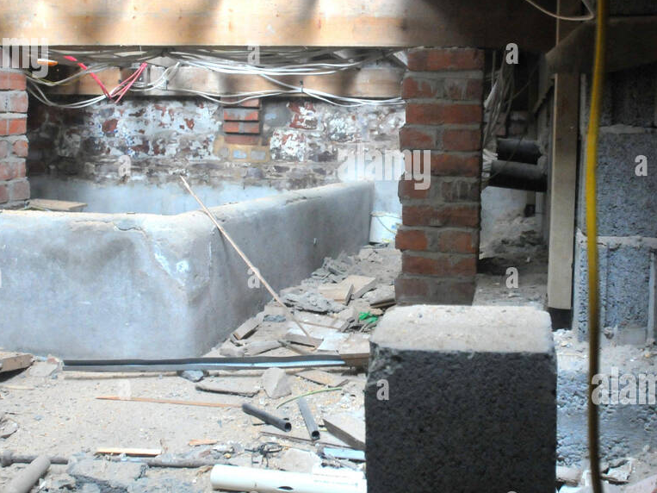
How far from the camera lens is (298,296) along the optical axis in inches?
149

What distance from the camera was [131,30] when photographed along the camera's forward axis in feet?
10.2

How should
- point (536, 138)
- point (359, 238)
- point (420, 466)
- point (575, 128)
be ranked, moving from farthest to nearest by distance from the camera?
1. point (359, 238)
2. point (536, 138)
3. point (575, 128)
4. point (420, 466)

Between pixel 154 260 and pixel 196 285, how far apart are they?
0.65 ft

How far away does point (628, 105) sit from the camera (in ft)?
6.16

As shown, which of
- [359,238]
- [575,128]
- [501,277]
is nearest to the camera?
[575,128]

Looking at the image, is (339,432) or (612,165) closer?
(612,165)

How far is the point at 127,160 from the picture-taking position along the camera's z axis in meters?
6.52

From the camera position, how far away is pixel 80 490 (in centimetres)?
203

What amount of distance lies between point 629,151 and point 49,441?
204 cm

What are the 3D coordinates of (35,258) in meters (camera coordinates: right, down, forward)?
(-1.22, 0.05, 3.01)

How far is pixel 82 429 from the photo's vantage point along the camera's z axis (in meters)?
2.43

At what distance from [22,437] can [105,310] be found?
66 cm

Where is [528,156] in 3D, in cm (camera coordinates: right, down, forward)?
(111, -50, 371)

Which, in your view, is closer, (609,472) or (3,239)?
(609,472)

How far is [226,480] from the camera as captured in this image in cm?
198

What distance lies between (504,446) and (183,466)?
1264mm

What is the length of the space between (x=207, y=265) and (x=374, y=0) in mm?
1308

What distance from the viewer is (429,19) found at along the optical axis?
105 inches

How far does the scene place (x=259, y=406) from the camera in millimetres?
2544

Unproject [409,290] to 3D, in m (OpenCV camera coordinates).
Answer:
(0.32, 0.17, 2.67)

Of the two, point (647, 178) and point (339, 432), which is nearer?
point (647, 178)

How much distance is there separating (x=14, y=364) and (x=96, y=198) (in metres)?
3.95
